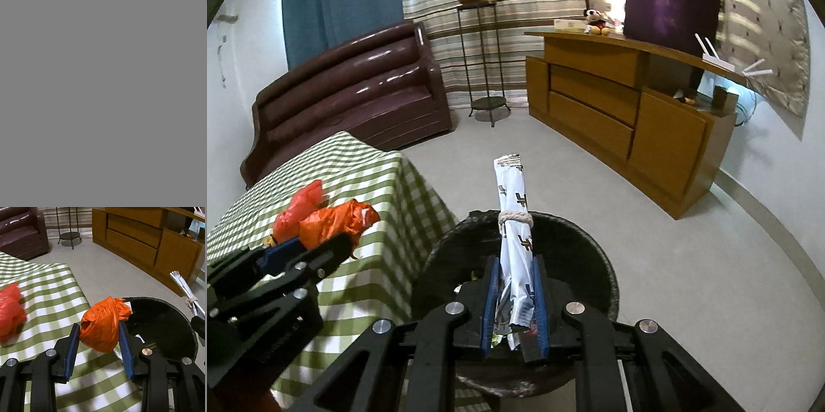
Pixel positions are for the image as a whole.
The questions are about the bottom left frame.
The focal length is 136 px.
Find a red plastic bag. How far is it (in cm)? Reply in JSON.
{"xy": [7, 312], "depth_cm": 14.9}
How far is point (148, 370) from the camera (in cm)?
6.2
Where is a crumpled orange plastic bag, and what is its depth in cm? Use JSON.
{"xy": [104, 325], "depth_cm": 10.1}
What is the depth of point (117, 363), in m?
0.140
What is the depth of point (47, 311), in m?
0.191
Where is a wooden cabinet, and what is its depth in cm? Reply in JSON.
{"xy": [143, 233], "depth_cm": 105.9}
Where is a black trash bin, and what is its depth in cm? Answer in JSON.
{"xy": [160, 328], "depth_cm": 31.9}
